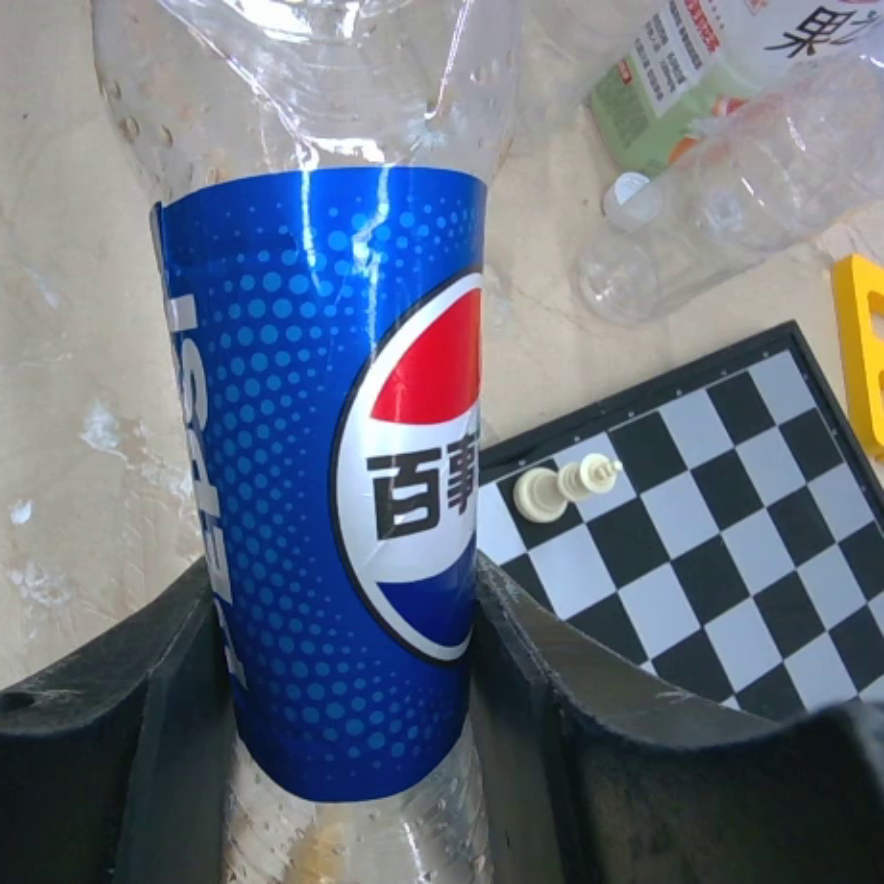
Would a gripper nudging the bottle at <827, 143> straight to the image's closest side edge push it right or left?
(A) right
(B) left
A
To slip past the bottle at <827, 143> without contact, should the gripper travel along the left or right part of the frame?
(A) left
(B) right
A
